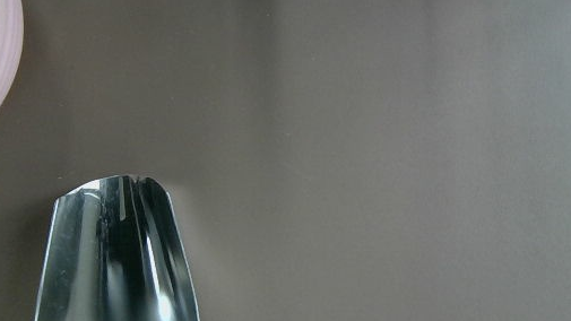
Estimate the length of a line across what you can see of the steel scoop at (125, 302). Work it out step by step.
Physical size ≈ 9.4 cm
Endpoints: (37, 302), (196, 302)
Size in the image = 196 − 37 = 159 px
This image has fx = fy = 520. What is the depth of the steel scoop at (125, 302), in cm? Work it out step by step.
Depth = focal length × physical size / size in the image = 520 × 9.4 / 159 = 30.7 cm
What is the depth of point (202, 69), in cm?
34.2
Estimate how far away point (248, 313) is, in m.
0.344
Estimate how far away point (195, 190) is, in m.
0.342
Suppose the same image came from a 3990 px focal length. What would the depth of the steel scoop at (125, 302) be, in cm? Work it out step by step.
Depth = focal length × physical size / size in the image = 3990 × 9.4 / 159 = 235.9 cm
